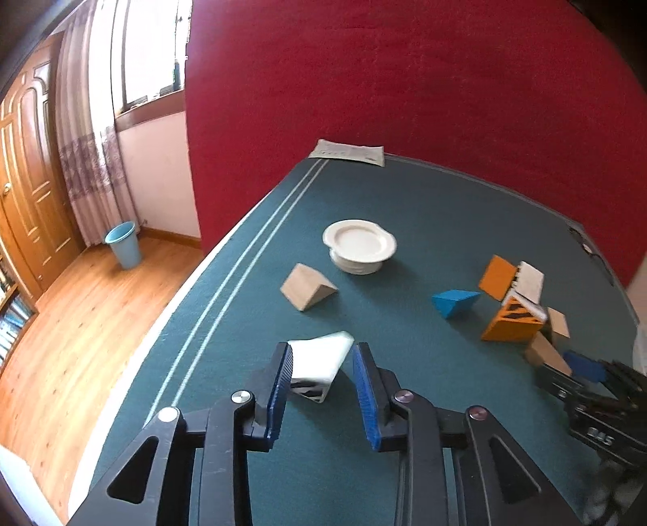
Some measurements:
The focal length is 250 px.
Q1. Quick check: how far is the spot at pixel [287, 427] from the spot at pixel [347, 301] (centimetres)? Number only.
A1. 10.9

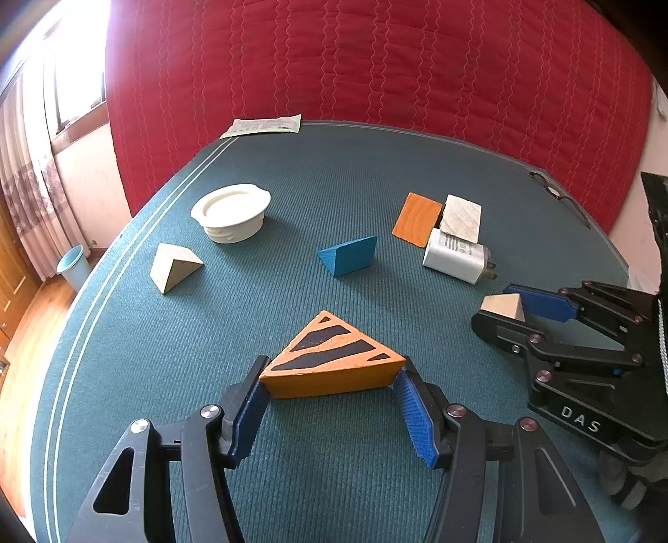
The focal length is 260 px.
Q2. Quick check: how far is the spot at pixel [451, 113] from the spot at pixel [275, 240] (centimetres)? Number only.
A2. 51.4

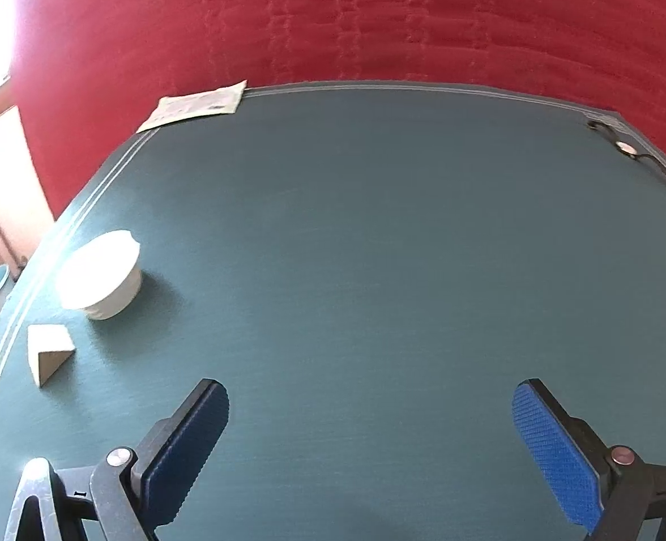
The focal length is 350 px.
Q3. Quick check: how far is the spot at pixel [563, 365] from the spot at pixel [172, 310] (centimetres)? Number only.
A3. 21.2

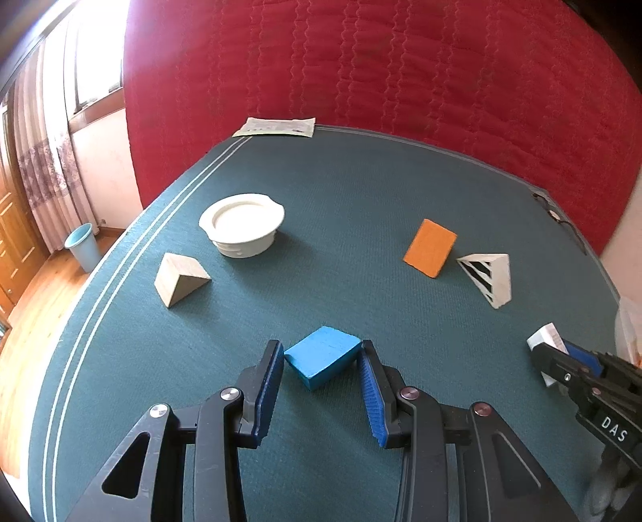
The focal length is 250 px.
Q4. Quick check: how far is the spot at pixel [409, 439] from the spot at pixel [261, 152] (centimetres)? Number only.
A4. 37.0

